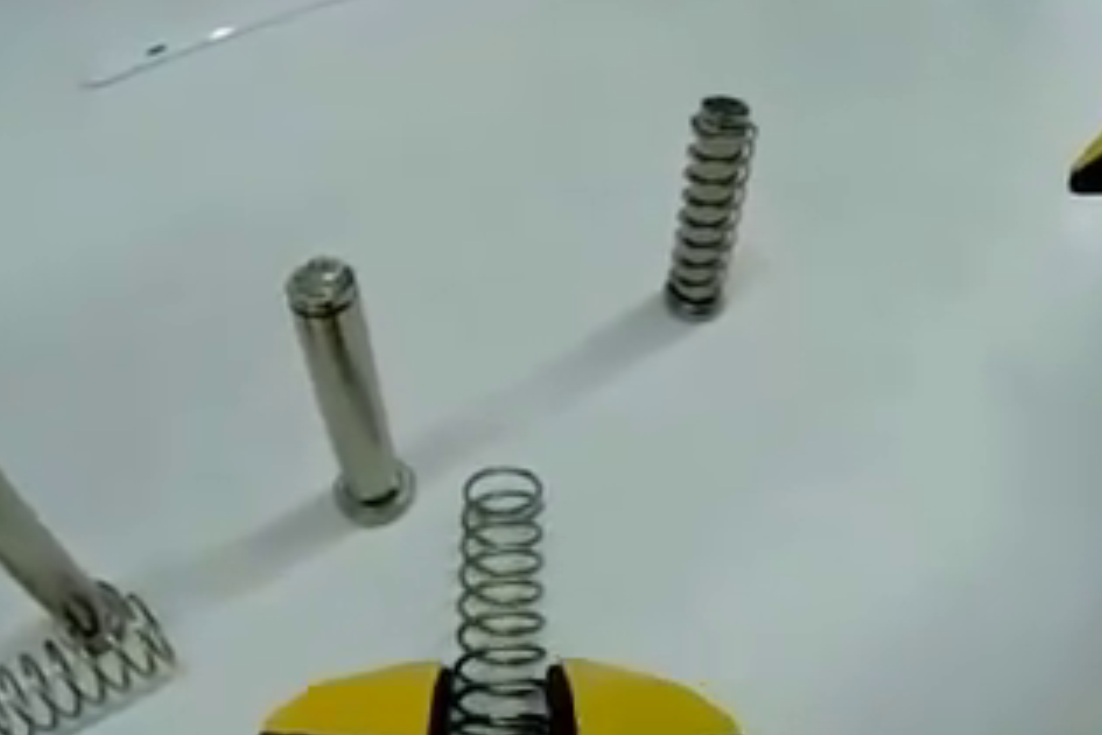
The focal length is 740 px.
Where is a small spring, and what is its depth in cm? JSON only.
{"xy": [502, 586], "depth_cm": 13.7}
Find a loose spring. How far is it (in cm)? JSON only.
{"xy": [57, 677], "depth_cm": 11.7}
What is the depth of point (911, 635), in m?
0.122
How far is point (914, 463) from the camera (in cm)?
15.3
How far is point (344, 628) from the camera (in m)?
0.130
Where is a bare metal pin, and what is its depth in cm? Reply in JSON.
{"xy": [344, 383], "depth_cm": 12.4}
